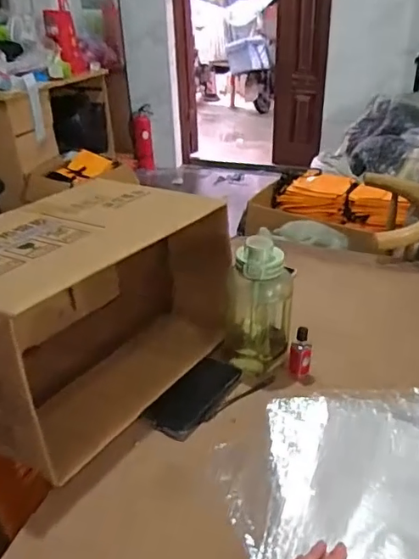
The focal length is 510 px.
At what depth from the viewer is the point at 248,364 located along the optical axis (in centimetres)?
80.6

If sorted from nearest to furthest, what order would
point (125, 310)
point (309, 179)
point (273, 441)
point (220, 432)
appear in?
point (273, 441) < point (220, 432) < point (125, 310) < point (309, 179)

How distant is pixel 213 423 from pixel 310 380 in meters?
0.178

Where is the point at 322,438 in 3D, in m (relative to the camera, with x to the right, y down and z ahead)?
(0.148, 0.207, 0.636)

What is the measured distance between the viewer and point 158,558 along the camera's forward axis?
2.289ft

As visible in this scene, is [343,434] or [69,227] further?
[69,227]

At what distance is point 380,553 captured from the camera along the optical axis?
0.519 metres

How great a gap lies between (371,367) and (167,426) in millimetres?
338

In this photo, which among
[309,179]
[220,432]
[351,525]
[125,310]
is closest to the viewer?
[351,525]

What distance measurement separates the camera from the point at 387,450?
24.46 inches

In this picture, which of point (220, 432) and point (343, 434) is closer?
point (343, 434)

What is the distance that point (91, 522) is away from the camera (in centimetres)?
64.5

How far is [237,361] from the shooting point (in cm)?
80.7

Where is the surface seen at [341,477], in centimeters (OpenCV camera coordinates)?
(16.1, 24.3, 59.4)

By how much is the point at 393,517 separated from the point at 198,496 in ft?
0.960

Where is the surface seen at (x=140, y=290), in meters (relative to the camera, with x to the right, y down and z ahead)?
(-0.140, 0.026, 1.068)

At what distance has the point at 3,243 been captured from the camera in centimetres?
71.8

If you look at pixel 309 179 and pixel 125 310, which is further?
pixel 309 179

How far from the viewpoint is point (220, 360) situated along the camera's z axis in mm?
838

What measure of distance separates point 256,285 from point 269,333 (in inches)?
3.65

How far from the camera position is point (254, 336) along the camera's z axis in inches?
32.87

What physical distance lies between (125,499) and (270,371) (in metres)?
0.289

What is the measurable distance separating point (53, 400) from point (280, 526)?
41.8cm
